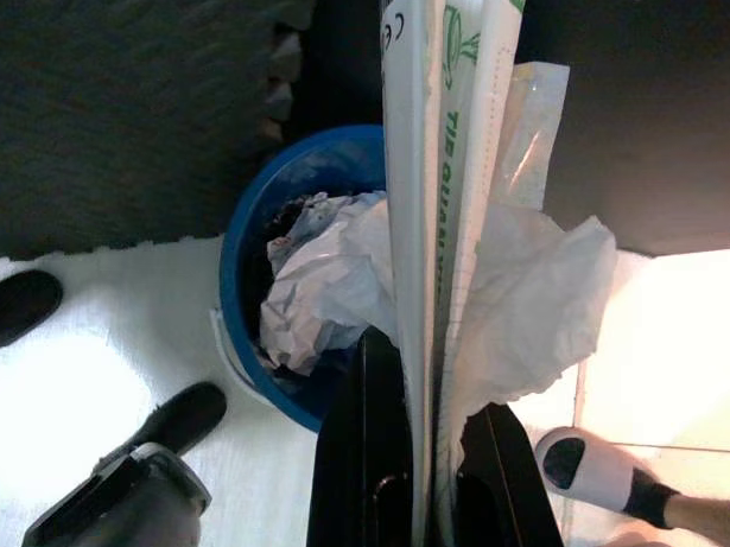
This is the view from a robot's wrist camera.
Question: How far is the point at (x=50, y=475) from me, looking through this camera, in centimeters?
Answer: 58.5 cm

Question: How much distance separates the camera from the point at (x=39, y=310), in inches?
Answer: 23.3 in

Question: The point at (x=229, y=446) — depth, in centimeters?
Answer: 64.6 cm

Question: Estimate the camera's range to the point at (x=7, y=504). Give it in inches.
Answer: 22.5 in

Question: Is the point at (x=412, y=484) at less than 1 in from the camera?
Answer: no

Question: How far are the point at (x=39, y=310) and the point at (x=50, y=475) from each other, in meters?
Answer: 0.199 m

